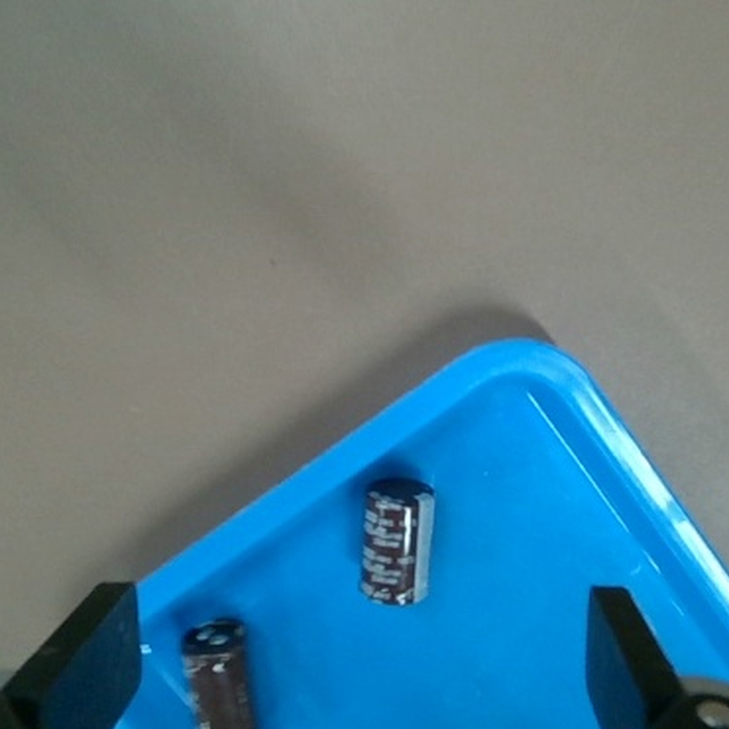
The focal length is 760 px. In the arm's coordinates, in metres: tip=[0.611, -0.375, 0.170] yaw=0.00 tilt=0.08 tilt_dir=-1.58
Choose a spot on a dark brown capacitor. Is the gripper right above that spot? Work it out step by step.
Dark brown capacitor: pixel (215, 649)
Going straight down, the gripper lands at: (385, 440)
Error right in the picture ≈ -0.075 m
Error up in the picture ≈ -0.095 m
Picture right, in the arm's axes = (cos(yaw), sin(yaw)) = (cos(0.00), sin(0.00)) = (1.000, 0.000)
Picture up, in the arm's axes = (-sin(yaw), cos(yaw)) = (0.000, 1.000)
Move = error right × picture right + error up × picture up = -0.075 × (1.000, 0.000) + (-0.095) × (0.000, 1.000) = (-0.075, -0.095) m
Target = tip + move = (0.611, -0.375) + (-0.075, -0.095) = (0.536, -0.470) m
Distance to move = √((-0.075)² + (-0.095)²) = 0.121 m
Lined up (within 0.02 m)? 0.121 ≥ 0.02, so no
